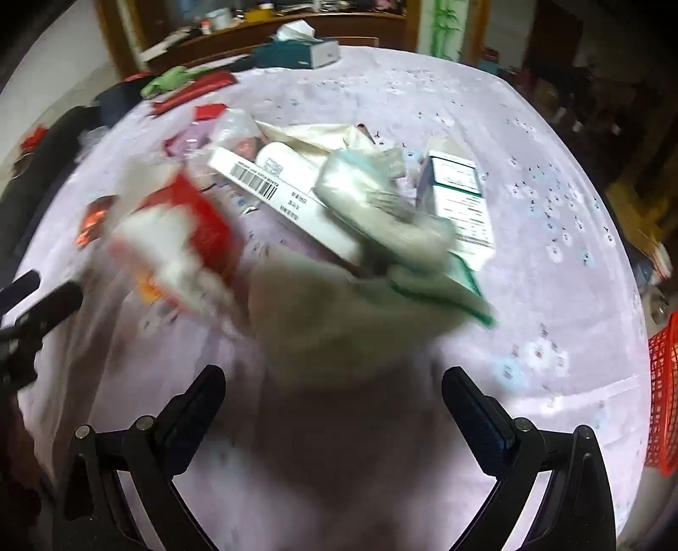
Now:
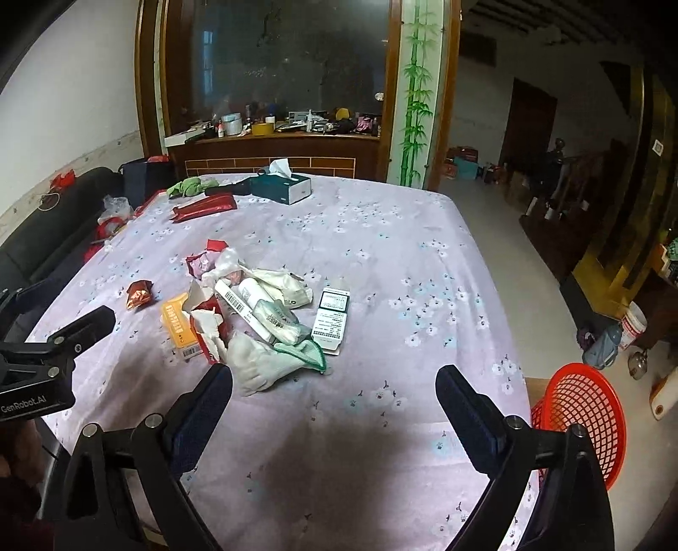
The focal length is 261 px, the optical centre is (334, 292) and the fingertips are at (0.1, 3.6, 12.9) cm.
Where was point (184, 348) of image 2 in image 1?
[160, 301]
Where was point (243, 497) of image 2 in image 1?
out of view
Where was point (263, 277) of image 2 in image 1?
[305, 136]
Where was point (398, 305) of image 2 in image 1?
[519, 195]
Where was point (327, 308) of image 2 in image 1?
[451, 187]
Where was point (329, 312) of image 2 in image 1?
[457, 194]
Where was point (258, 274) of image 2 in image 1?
[294, 131]
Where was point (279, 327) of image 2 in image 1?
[404, 222]
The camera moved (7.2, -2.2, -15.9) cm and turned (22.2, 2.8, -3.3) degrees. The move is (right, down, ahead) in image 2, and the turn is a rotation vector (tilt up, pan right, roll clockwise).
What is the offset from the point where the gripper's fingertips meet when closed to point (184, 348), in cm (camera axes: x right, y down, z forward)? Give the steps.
In image 1: (160, 301)
Lens distortion: too large to triangulate
Depth by eye ≈ 26.5 cm
Right of the camera ≈ -17.5 cm
Down from the camera ≈ 6.5 cm
From the fingertips = (right, down, depth) - fingertips = (-17.5, 6.5, 26.5) - (0.1, 3.6, 12.9) = (-17.6, 2.9, 13.6) cm
Is that point where the fingertips would close? no
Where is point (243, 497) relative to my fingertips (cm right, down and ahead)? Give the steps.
In image 1: out of view, so can't triangulate
Depth by eye ≈ 17.2 cm
Right of the camera ≈ -8.3 cm
Down from the camera ≈ 18.8 cm
From the fingertips = (right, down, depth) - fingertips = (-8.3, 18.8, 17.2) - (0.1, 3.6, 12.9) = (-8.4, 15.2, 4.3) cm
Is that point where the fingertips would close? no
